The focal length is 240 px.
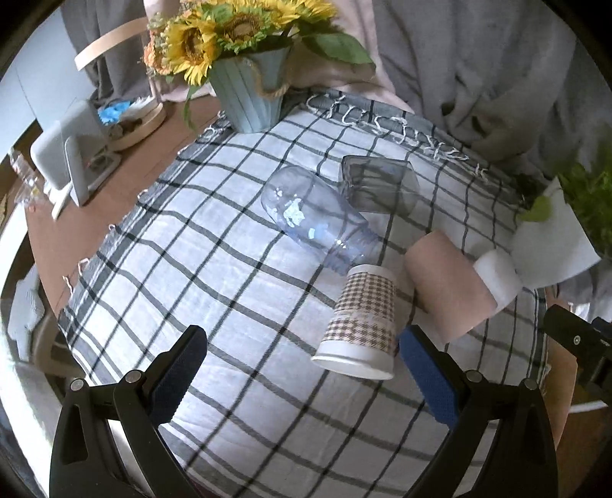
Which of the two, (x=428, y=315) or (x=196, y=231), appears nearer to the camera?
(x=428, y=315)

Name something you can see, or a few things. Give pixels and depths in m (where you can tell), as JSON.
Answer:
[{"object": "pink-and-white roll", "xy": [459, 284], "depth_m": 0.188}, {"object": "sunflower pot", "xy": [251, 96], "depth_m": 0.298}, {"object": "smoky glass tumbler", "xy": [377, 186]}, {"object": "clear plastic bottle", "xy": [318, 215]}, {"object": "houndstooth paper cup", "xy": [362, 320], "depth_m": 0.177}, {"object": "checked cloth", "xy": [214, 268], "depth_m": 0.261}]

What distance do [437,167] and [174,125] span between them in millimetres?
559

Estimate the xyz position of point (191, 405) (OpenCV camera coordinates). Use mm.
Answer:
(-118, 152, 192)

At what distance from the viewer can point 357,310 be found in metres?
0.183

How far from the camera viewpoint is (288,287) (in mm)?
253

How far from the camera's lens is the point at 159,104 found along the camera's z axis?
16.67 inches

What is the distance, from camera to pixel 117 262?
0.261 metres

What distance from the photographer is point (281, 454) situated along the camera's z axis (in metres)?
0.174

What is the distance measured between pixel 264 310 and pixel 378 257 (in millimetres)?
145

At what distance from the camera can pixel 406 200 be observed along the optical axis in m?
0.269

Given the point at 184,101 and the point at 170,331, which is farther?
the point at 184,101

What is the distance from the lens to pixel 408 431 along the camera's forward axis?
181 millimetres

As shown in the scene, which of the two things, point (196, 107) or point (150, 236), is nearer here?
point (150, 236)

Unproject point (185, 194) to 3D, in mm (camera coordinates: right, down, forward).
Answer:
(-175, -97, 309)

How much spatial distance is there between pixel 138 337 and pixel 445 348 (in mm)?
361

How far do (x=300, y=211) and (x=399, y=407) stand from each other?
0.745 feet

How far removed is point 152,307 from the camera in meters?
0.237
